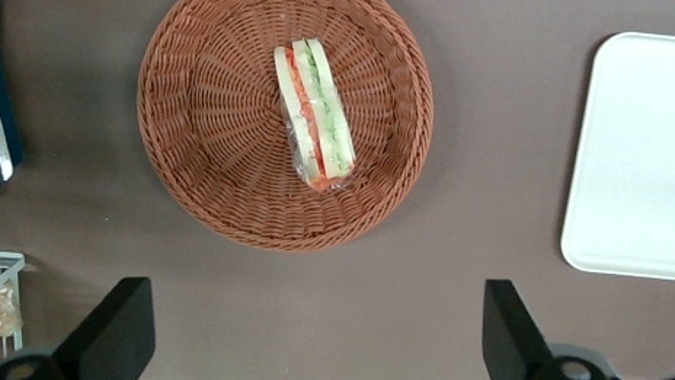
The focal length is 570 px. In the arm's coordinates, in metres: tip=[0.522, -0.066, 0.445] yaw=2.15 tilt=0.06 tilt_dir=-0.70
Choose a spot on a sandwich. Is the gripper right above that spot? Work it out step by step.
Sandwich: at (314, 114)
Spot straight below the gripper: (374, 81)
Gap right in the image ≈ -0.050 m
Gap up in the image ≈ -0.018 m
Image right, in the arm's axes = (cos(yaw), sin(yaw)) = (cos(2.15), sin(2.15)) = (-0.547, 0.837)
Image up, in the arm's axes = (-sin(yaw), cos(yaw)) = (-0.837, -0.547)
Move = gap right × image right + gap up × image up = -0.050 × (-0.547, 0.837) + (-0.018) × (-0.837, -0.547) = (0.042, -0.032) m
Goal = tip + move = (0.522, -0.066) + (0.042, -0.032) = (0.564, -0.098) m
Distance to move = √(0.042² + (-0.032)²) = 0.053 m
Lined up (within 0.02 m)? 0.053 ≥ 0.02, so no
